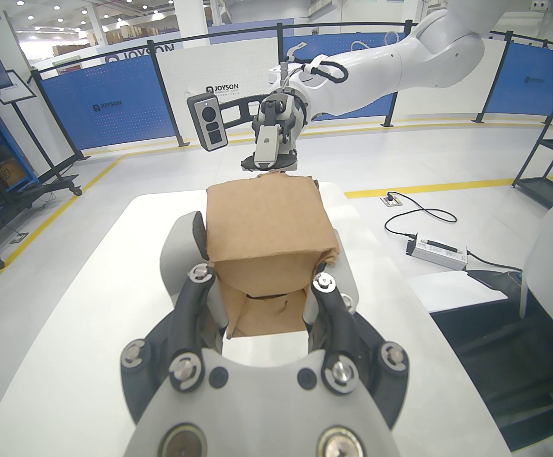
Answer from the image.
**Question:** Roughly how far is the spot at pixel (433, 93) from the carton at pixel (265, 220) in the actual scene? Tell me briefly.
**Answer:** Close to 4.00 m.

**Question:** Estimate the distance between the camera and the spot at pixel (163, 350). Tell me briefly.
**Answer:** Roughly 0.07 m from the viewpoint.

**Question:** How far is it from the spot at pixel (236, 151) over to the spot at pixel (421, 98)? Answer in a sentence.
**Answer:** I get 2.71 m.

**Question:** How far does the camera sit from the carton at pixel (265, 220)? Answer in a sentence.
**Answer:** I'd estimate 0.12 m.

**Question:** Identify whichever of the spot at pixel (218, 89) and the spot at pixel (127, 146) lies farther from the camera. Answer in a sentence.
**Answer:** I think the spot at pixel (127, 146).

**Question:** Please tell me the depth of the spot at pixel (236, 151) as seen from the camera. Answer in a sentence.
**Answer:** It's 2.50 m away.

